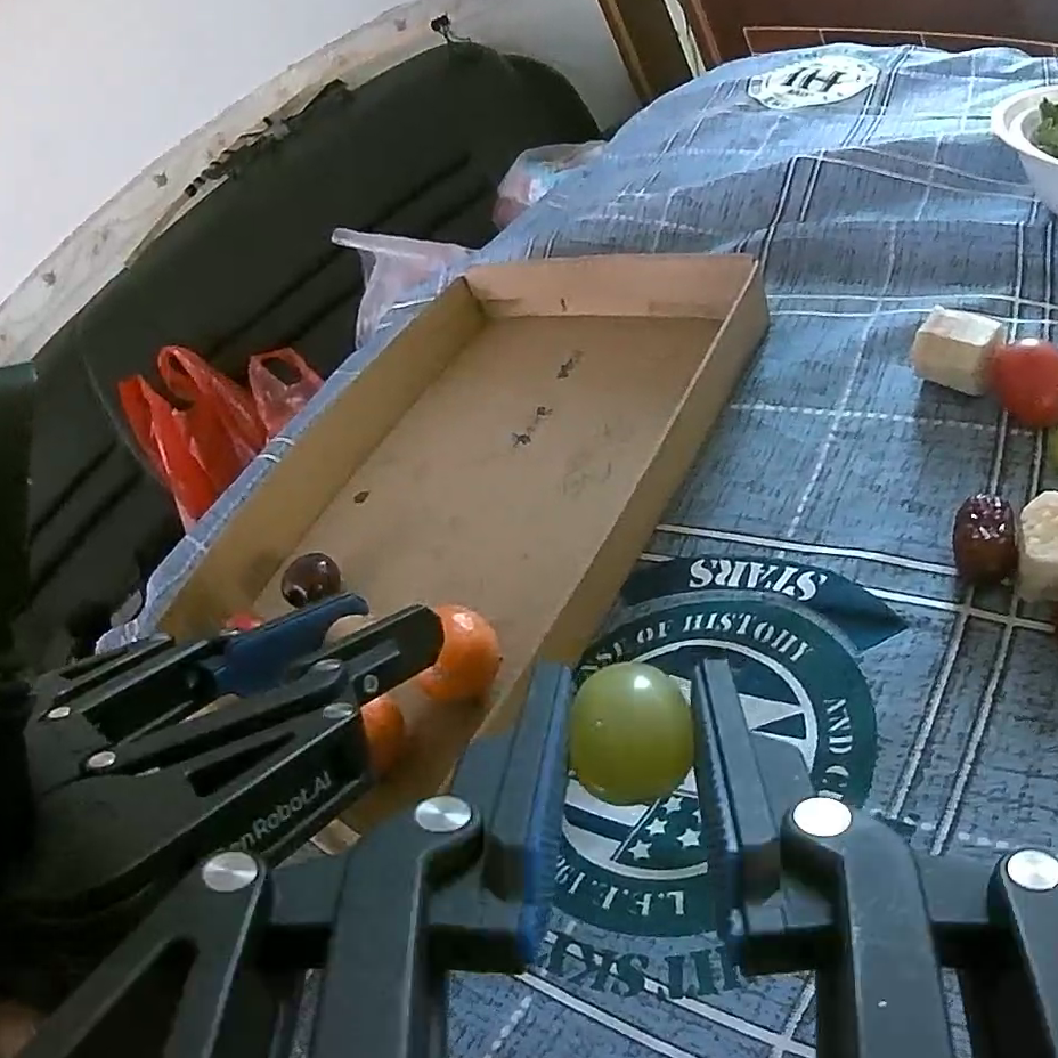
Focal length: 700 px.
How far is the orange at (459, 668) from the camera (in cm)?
23.8
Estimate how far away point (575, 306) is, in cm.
39.0
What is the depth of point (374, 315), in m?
0.989
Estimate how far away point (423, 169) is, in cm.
110.3
